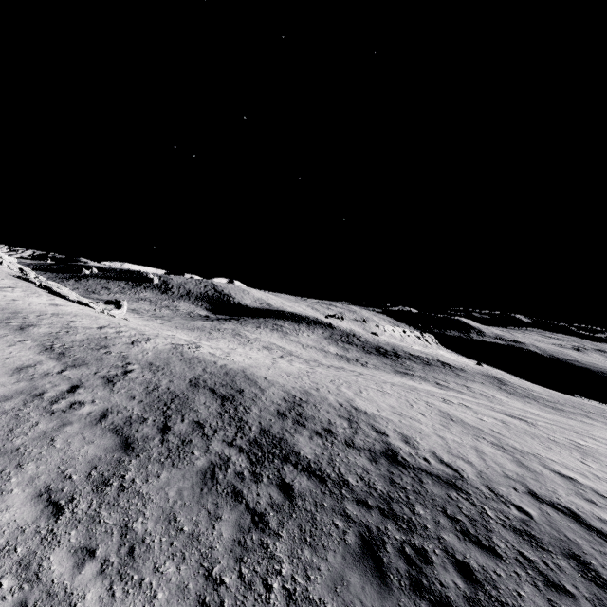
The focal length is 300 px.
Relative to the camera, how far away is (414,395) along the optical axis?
20.4 metres

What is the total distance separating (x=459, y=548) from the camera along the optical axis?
6.76 meters

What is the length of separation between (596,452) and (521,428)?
2980 millimetres

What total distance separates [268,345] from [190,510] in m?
38.6

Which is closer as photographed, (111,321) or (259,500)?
(259,500)

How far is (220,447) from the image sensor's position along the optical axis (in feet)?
29.0

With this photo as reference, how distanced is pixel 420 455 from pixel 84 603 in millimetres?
9369

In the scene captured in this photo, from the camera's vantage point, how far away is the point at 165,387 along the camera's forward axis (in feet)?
38.8

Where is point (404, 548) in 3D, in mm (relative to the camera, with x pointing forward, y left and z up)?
(6551, -2180, -5292)

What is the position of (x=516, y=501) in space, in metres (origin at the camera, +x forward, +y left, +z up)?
(8.81, -6.18, -5.74)

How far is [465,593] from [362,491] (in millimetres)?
2770

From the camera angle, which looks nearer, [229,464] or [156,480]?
[156,480]

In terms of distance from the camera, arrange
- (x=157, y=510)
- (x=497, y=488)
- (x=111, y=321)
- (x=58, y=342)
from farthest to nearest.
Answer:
(x=111, y=321)
(x=58, y=342)
(x=497, y=488)
(x=157, y=510)

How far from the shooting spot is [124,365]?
13.0 meters

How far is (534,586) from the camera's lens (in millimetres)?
6152

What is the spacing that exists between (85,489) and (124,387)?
16.7 ft

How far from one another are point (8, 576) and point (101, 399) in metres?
5.86

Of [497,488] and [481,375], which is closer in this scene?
[497,488]

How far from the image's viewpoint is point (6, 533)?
5.24 meters

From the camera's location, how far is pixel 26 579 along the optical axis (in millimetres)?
4656

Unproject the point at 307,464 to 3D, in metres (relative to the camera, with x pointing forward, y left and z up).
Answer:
(8.79, -0.12, -4.66)

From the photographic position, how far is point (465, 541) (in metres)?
6.99

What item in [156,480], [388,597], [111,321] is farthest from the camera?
[111,321]
